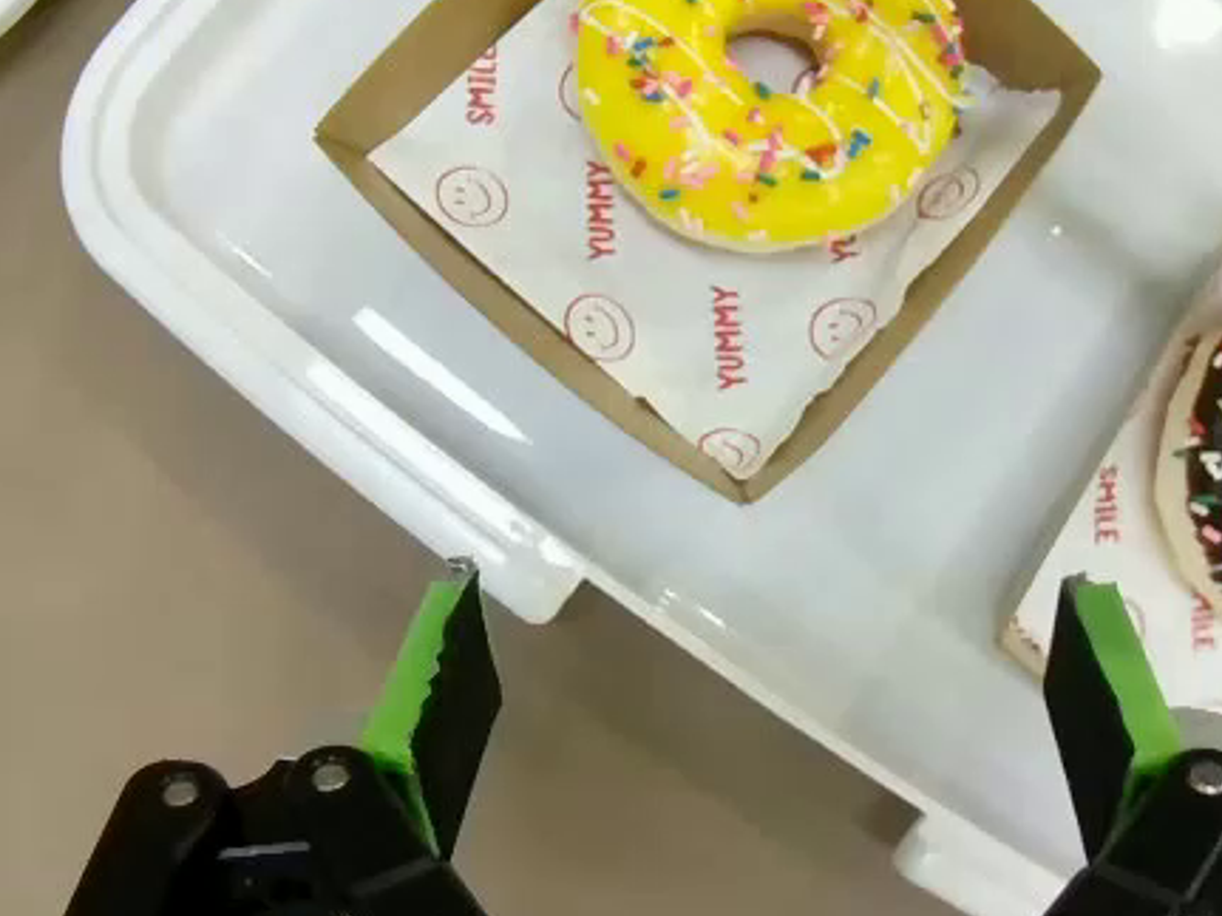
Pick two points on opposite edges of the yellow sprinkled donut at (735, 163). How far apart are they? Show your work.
Actual size ≈ 8.9 cm
Edge pixels: (580, 85), (958, 48)
Apparent size = √((958 − 580)² + (85 − 48)²) = 380 px
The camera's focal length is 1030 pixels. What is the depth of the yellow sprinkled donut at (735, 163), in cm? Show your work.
Distance from the camera = focal length × actual size / apparent size = 1030 × 8.9 / 380 = 24.1 cm
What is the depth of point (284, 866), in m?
0.092
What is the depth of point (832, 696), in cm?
23.6
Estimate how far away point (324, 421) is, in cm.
21.6
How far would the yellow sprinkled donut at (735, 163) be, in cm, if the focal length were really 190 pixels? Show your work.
Distance from the camera = focal length × actual size / apparent size = 190 × 8.9 / 380 = 4.5 cm
